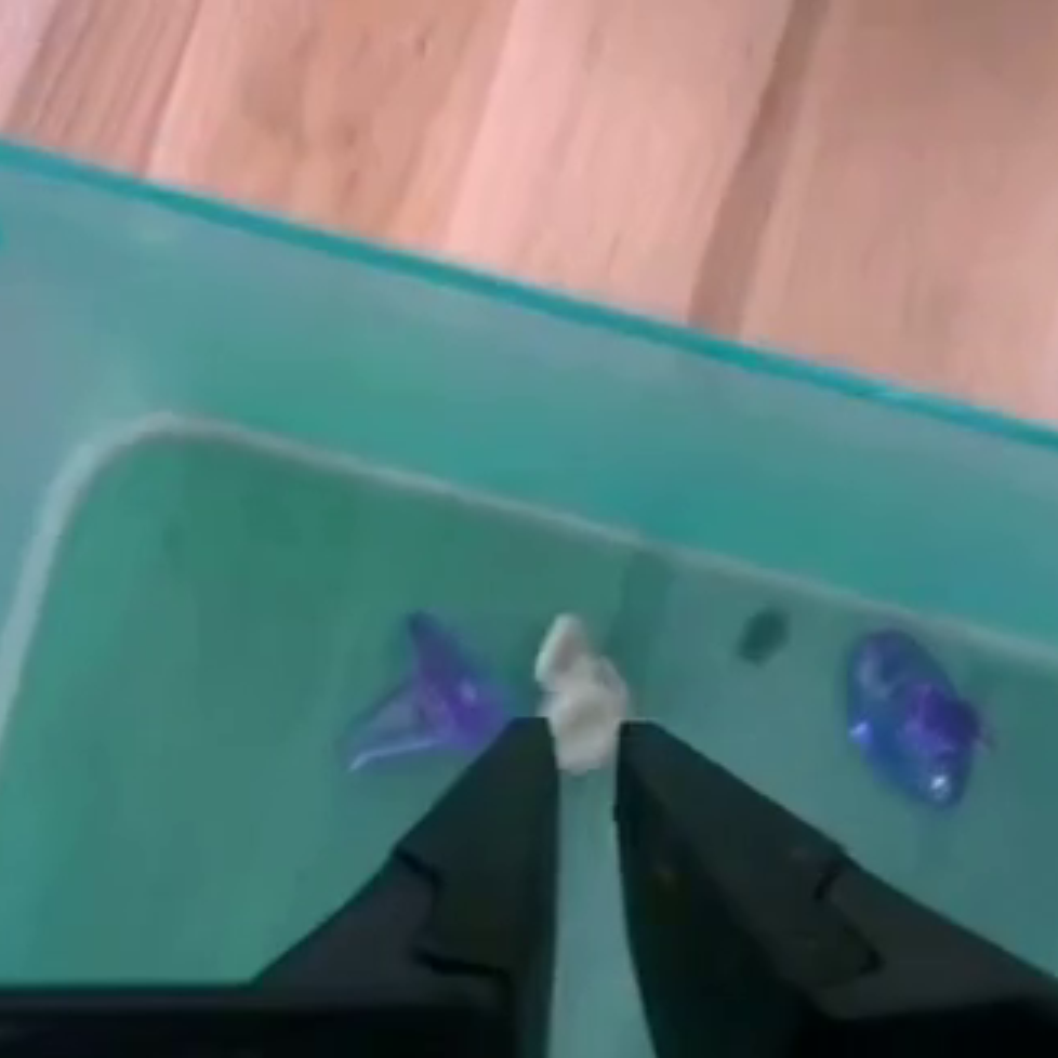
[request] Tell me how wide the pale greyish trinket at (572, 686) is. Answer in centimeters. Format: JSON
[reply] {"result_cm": 1.2}
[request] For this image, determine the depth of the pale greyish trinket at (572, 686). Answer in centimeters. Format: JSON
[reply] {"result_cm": 14.2}
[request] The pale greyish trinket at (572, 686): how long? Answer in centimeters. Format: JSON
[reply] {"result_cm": 2.1}
